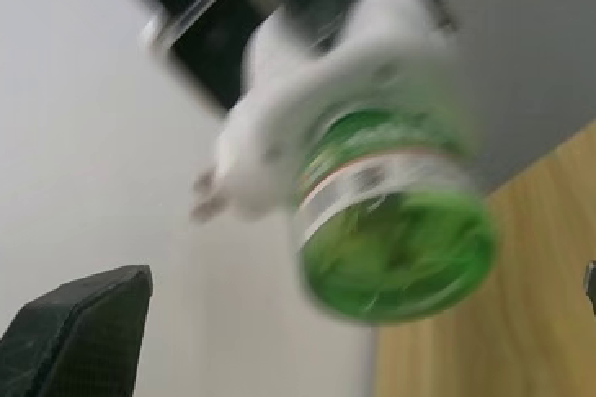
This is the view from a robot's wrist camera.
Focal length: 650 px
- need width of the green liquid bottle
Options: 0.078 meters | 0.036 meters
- 0.036 meters
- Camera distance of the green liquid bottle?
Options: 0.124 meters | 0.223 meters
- 0.124 meters
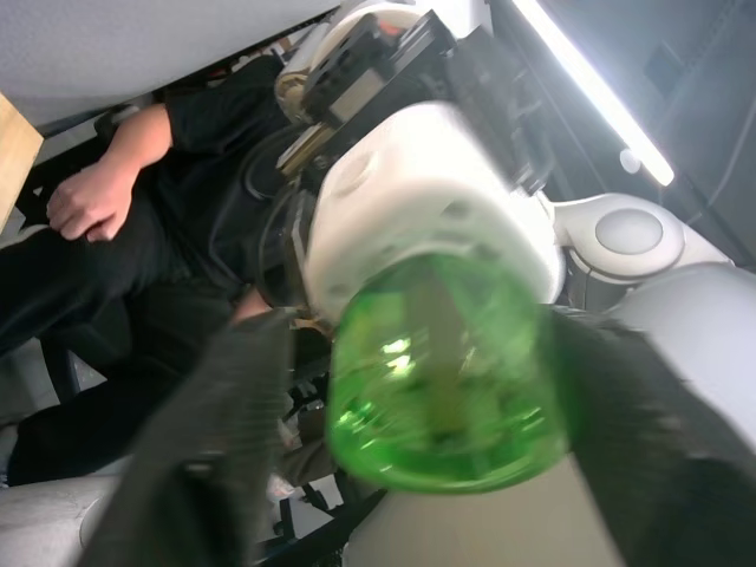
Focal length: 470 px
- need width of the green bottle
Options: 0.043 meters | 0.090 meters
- 0.043 meters
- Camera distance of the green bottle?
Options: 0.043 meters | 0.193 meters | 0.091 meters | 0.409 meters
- 0.091 meters
